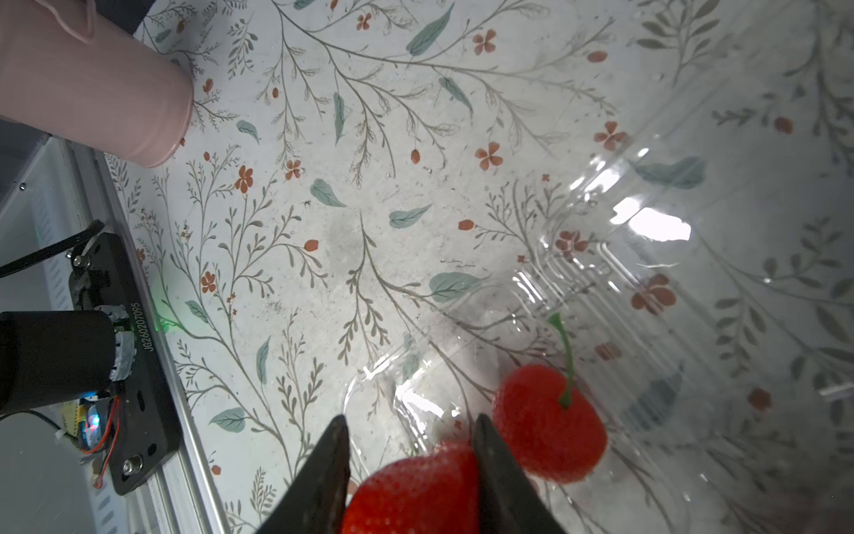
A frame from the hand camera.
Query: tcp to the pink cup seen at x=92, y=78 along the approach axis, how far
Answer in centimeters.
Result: Around 16.7 cm.
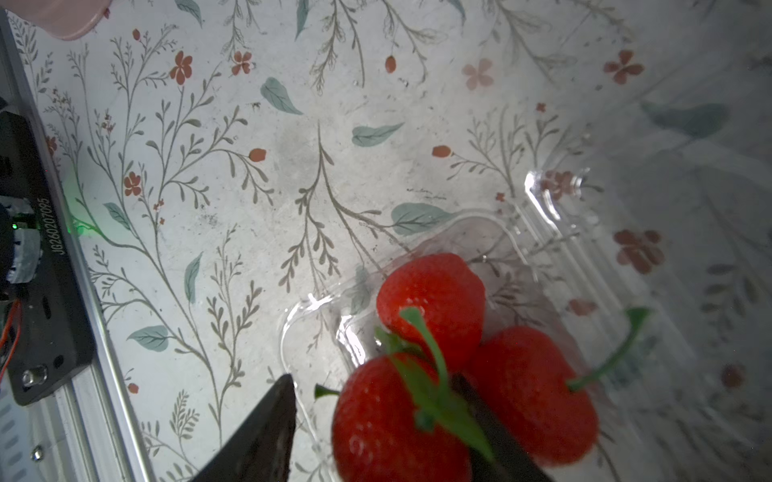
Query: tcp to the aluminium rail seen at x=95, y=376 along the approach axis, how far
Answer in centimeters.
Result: Around 5.5 cm.
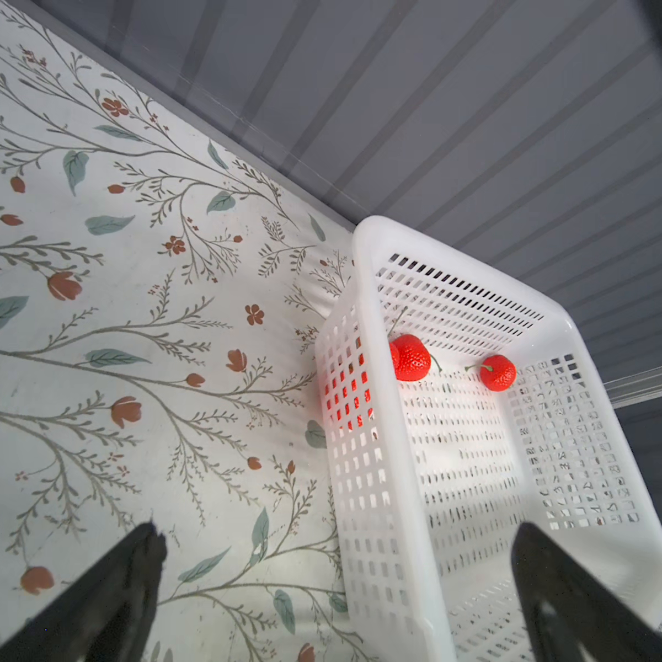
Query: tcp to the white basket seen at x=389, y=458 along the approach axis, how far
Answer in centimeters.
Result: Around 6.5 cm.
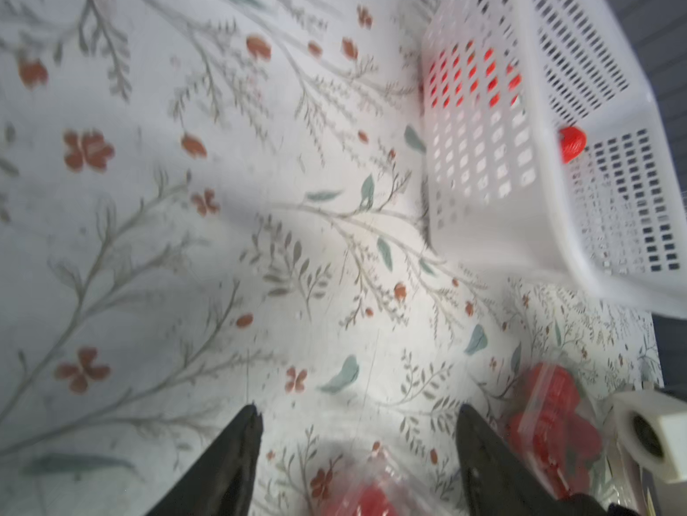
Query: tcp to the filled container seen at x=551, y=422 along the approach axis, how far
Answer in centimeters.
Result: Around 7.8 cm.
